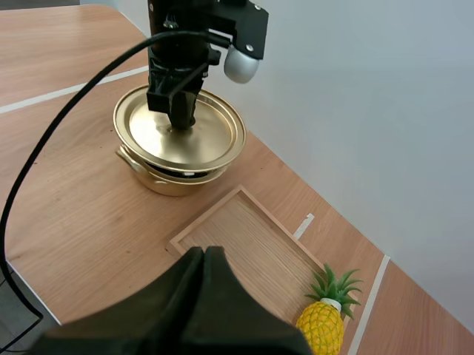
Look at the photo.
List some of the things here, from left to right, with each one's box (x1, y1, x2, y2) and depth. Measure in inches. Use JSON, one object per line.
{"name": "gold metal pot", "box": [116, 145, 227, 196], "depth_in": 15.3}
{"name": "wooden tray", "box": [167, 186, 324, 324], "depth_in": 17.1}
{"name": "yellow toy pineapple", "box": [296, 264, 361, 355], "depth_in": 13.8}

